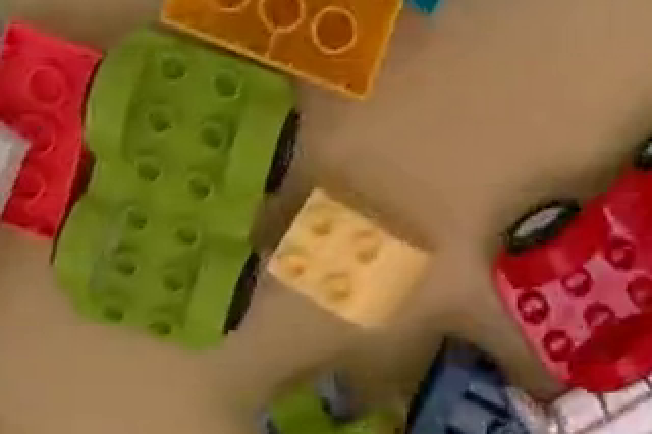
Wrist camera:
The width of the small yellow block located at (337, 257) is 4 cm.
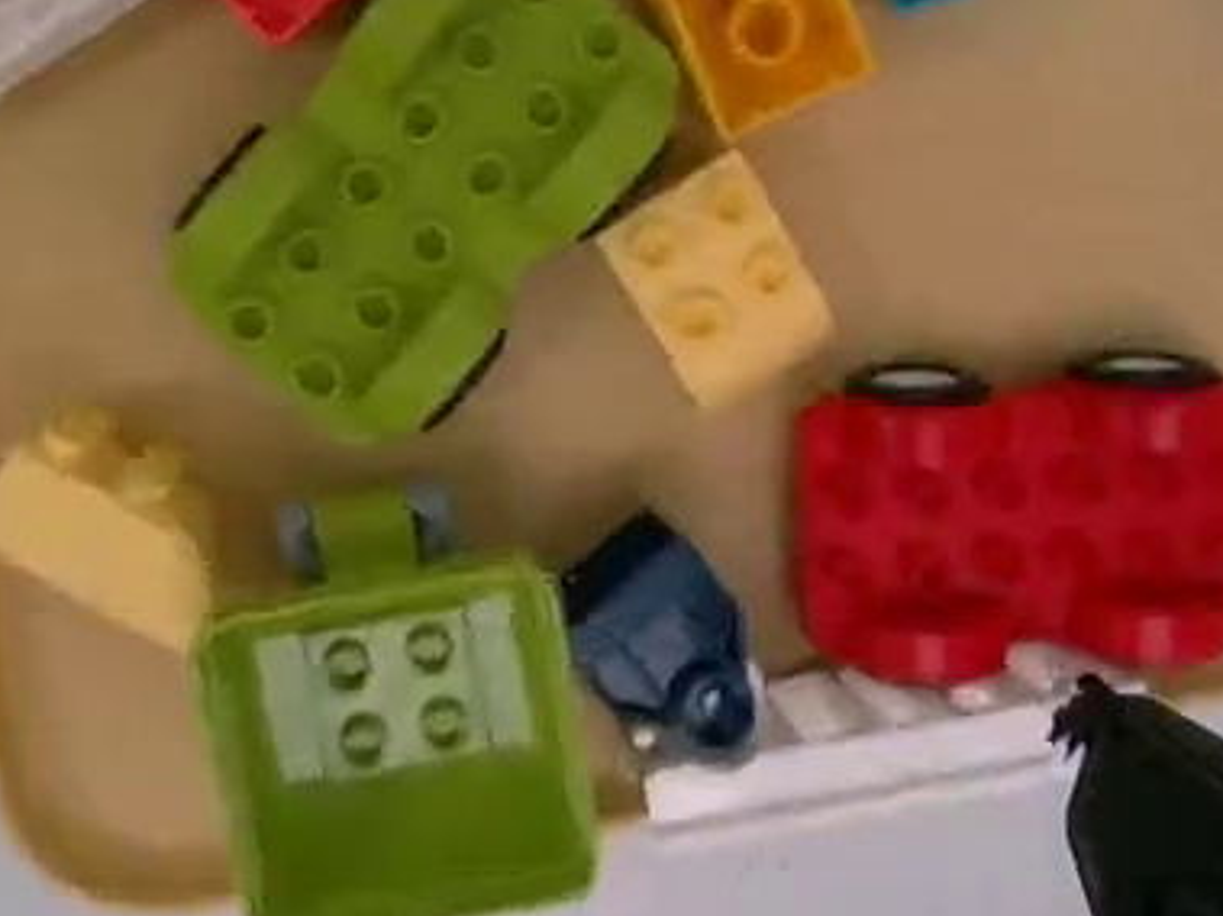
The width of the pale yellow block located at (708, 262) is 3 cm.
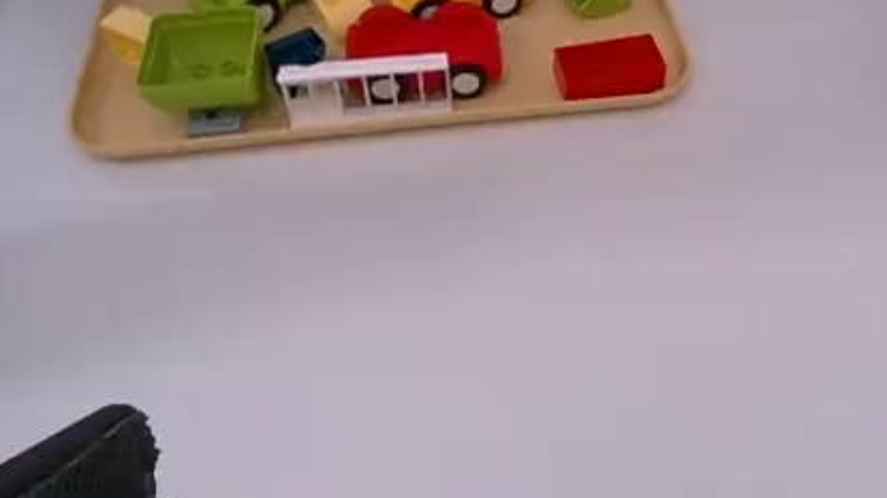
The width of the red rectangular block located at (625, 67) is 4 cm.
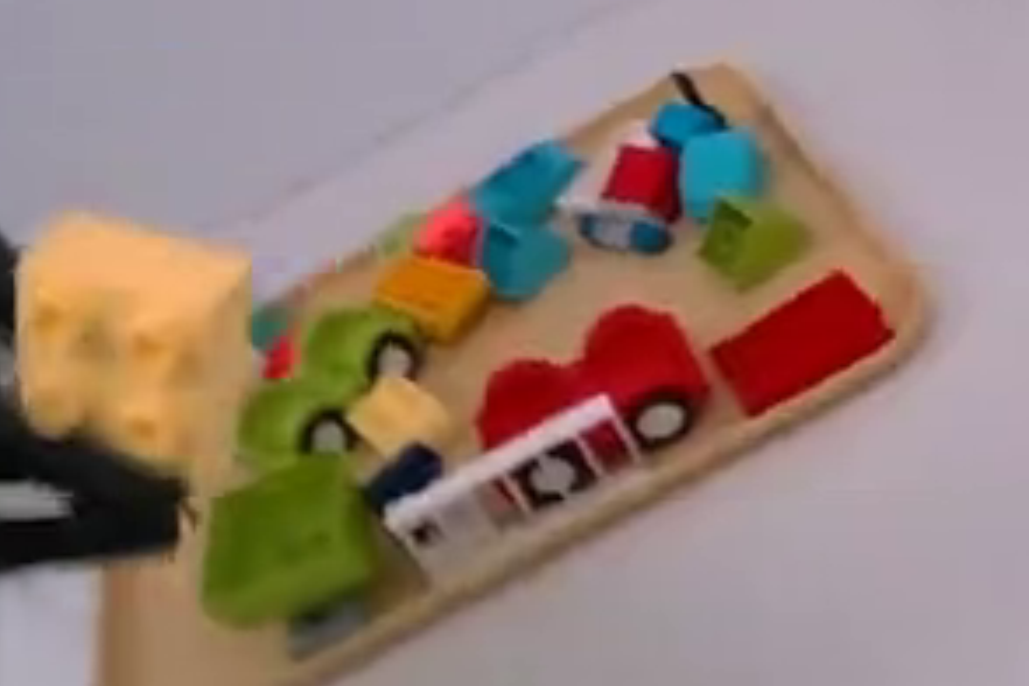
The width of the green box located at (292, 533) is 7 cm.
